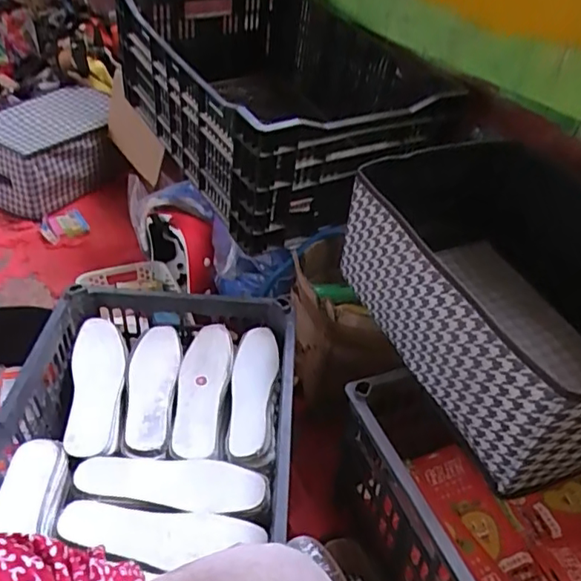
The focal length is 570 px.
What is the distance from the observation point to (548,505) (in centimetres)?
83.5

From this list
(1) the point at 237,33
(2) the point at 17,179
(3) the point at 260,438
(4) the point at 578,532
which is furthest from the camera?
(2) the point at 17,179

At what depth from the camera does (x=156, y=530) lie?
63.3cm

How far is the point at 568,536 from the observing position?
2.607ft

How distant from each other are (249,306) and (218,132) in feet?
1.092

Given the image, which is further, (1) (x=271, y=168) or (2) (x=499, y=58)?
(2) (x=499, y=58)

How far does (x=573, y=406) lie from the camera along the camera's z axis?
1.719ft

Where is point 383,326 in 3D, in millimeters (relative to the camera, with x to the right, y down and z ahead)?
(127, 50, 780)

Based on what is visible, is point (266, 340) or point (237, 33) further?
point (237, 33)

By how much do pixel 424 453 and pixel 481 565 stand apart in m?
0.183

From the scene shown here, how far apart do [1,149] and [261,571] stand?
1539 mm

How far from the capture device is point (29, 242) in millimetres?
1518

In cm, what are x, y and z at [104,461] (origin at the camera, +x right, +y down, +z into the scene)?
(-23.1, 21.3, 70.0)

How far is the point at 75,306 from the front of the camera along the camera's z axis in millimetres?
854

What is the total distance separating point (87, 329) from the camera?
0.863m

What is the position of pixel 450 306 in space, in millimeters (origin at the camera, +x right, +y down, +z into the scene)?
(174, 17, 626)

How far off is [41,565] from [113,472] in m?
0.447

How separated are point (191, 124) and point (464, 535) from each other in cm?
81.3

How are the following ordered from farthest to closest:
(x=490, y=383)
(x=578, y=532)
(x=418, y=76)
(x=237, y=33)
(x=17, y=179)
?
1. (x=17, y=179)
2. (x=237, y=33)
3. (x=418, y=76)
4. (x=578, y=532)
5. (x=490, y=383)

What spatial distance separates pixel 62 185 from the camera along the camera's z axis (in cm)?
163.5

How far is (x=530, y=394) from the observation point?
546mm

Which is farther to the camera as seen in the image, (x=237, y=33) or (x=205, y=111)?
(x=237, y=33)

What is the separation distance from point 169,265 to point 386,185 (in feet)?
2.182
